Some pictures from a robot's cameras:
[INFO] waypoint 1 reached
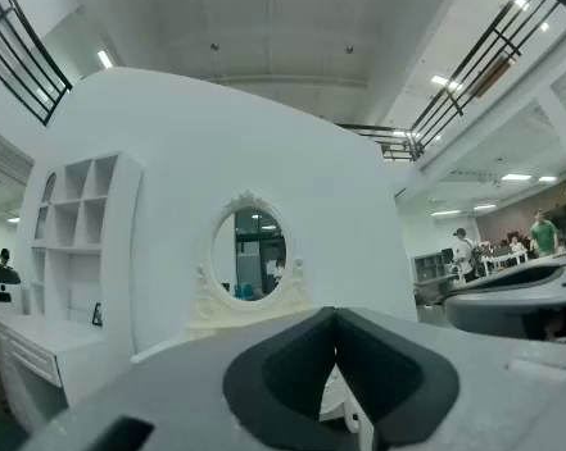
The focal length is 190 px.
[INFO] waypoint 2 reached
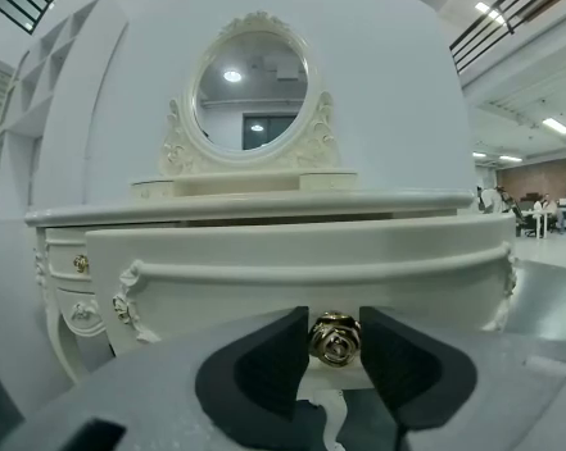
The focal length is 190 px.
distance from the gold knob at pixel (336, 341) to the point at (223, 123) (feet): 2.6
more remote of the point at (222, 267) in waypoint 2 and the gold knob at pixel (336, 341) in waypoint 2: point at (222, 267) in waypoint 2
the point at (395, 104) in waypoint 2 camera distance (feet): 2.1
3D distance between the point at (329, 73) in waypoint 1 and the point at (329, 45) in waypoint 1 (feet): 2.8
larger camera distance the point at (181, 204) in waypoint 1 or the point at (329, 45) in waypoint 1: point at (329, 45) in waypoint 1
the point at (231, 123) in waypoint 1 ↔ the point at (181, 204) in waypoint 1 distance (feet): 2.4
